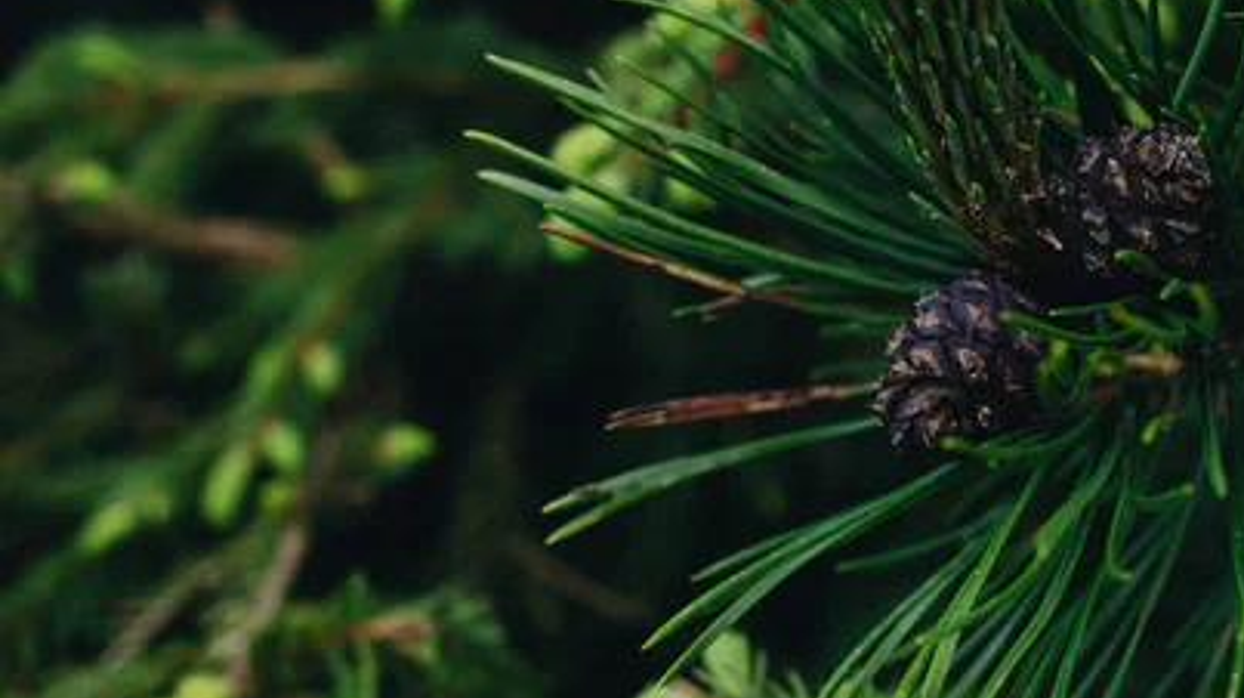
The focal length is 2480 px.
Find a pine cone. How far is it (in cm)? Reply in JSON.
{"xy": [958, 365], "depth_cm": 39.8}
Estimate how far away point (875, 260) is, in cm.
43.4
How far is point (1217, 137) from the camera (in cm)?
39.7
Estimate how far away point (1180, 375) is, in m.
0.42
